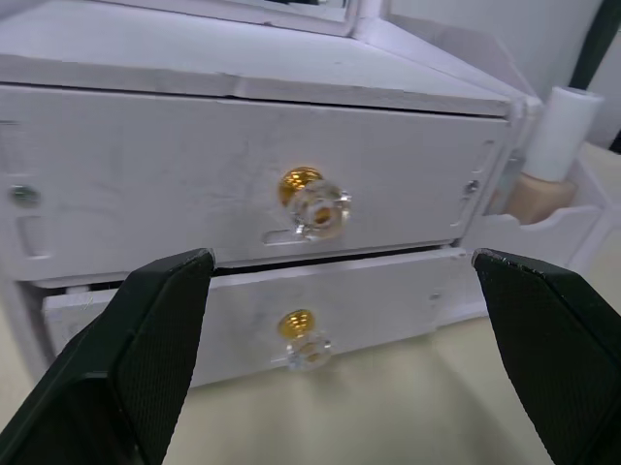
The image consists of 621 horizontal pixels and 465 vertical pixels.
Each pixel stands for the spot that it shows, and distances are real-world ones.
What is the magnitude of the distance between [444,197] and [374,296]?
4.7 centimetres

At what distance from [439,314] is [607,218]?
0.119m

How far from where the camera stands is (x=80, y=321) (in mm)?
107

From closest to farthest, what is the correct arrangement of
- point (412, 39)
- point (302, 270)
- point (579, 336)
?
point (579, 336), point (302, 270), point (412, 39)

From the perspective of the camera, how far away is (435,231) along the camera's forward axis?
0.479 feet

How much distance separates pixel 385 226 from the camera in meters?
0.134

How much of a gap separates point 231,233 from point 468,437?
0.121 meters

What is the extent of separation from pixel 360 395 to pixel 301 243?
0.076 m

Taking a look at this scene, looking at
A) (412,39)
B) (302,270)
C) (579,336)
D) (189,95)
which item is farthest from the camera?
(412,39)

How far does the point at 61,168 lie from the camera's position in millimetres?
87

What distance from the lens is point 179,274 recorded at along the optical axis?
3.05 inches

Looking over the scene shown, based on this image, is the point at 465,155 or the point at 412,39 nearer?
the point at 465,155

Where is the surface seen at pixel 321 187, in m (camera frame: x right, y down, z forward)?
(0.004, -0.012, 0.109)

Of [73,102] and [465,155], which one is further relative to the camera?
[465,155]

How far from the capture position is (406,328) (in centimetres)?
17.1

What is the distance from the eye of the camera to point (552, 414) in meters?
0.070

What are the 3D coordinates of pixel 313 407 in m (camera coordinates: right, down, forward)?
(0.002, 0.069, 0.149)

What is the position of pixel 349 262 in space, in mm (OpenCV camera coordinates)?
(15, 12, 139)

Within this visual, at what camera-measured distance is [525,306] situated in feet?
0.258

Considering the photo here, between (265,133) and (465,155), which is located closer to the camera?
(265,133)

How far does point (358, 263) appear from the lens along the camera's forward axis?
13.9 centimetres

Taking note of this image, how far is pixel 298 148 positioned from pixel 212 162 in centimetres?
2.3

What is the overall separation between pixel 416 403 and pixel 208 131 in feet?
0.442
